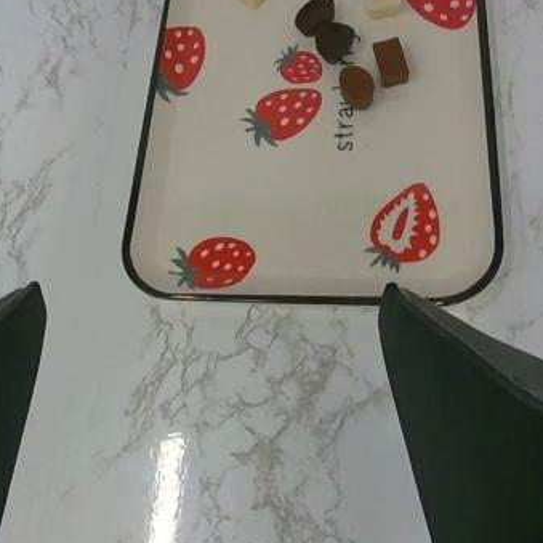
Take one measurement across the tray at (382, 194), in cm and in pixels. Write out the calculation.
Physical size: about 26.7 cm
Edges: (146, 108), (492, 101)
Size in pixels = sqrt((492 - 146)^2 + (108 - 101)^2) = 346 px
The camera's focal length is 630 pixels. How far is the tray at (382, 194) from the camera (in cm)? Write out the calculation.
Distance from the camera = focal length * physical size / size in pixels = 630 * 26.7 / 346 = 48.6 cm
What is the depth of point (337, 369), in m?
0.413
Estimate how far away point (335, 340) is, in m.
0.420
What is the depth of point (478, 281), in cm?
39.2
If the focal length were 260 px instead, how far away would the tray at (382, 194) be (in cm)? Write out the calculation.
Distance from the camera = focal length * physical size / size in pixels = 260 * 26.7 / 346 = 20.1 cm
